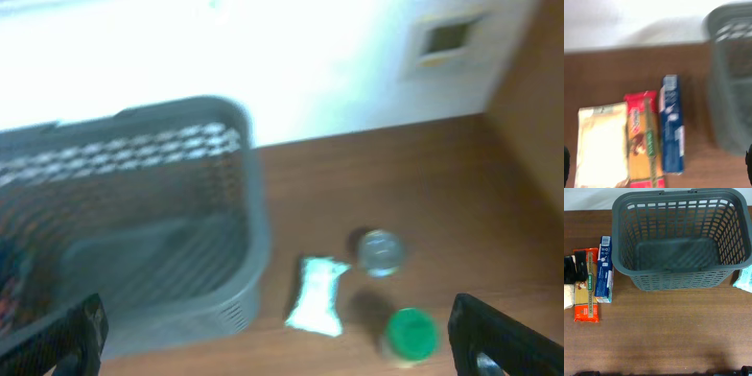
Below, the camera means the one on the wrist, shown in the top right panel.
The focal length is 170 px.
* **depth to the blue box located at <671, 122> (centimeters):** 44.4
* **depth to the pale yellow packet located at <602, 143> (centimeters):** 49.1
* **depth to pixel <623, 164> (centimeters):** 46.2
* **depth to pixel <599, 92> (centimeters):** 59.0
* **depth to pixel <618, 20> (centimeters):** 56.7
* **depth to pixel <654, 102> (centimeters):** 54.1
